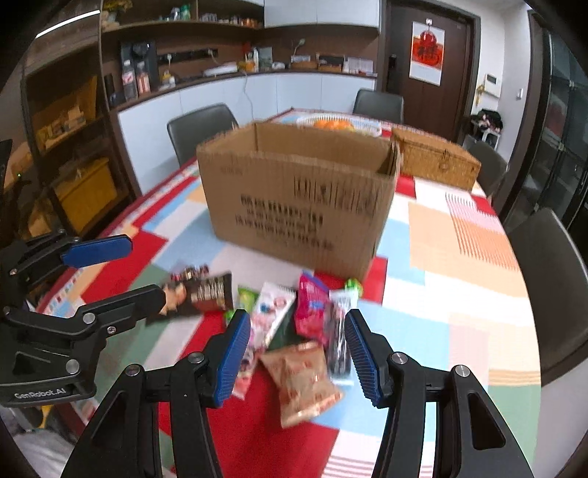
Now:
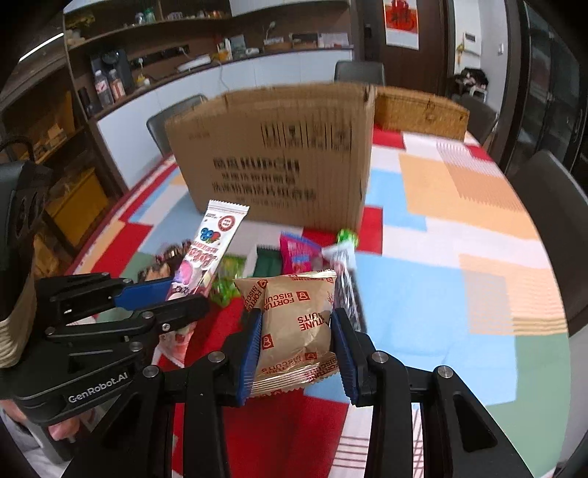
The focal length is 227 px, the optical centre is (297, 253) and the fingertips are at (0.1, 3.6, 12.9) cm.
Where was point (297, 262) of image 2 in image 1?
[313, 307]
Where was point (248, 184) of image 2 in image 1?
[271, 225]
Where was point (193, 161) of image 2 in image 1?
[221, 192]
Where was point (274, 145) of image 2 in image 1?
[303, 198]
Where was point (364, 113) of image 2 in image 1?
[391, 185]
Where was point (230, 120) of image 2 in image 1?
[265, 165]
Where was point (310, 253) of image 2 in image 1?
[322, 300]
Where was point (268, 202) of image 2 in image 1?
[287, 243]
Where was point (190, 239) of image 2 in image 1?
[207, 265]
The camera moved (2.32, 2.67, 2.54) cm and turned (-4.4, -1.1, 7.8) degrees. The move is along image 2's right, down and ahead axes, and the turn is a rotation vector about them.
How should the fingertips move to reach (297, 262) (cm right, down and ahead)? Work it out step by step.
In image 1: (313, 307)
Lens distortion: too large to triangulate
Depth ~ 19.8 cm
Right of the camera = (x - centre x) * depth / focal length = (297 - 297) * 19.8 / 227 = 0.0 cm
Down from the camera = (y - centre y) * depth / focal length = (262 - 253) * 19.8 / 227 = 0.8 cm
Offset = (right, down, depth) - fingertips = (0.0, 0.8, 19.8) - (0.1, 3.6, 12.9) = (-0.1, -2.8, 6.9) cm
If I closed now, would that point be between the fingertips? no
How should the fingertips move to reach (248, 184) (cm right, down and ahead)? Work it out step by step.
In image 1: (271, 225)
Lens distortion: too large to triangulate
Depth ~ 24.0 cm
Right of the camera ~ -5.4 cm
Down from the camera ~ -7.6 cm
Offset = (right, down, depth) - fingertips = (-5.4, -7.6, 24.0) - (0.1, 3.6, 12.9) = (-5.5, -11.2, 11.1) cm
If I closed now, would that point be between the fingertips? no
